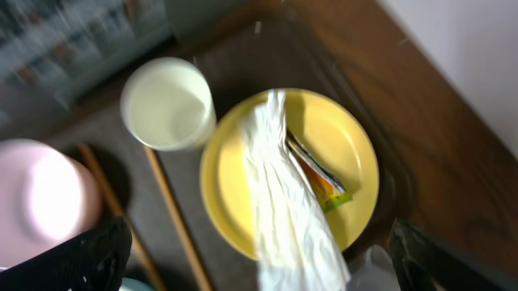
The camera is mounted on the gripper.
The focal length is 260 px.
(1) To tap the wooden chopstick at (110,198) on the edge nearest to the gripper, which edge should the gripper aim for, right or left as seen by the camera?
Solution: Right.
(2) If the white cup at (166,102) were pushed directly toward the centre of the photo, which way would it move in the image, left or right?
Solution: Right.
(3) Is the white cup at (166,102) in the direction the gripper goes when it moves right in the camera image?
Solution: No.
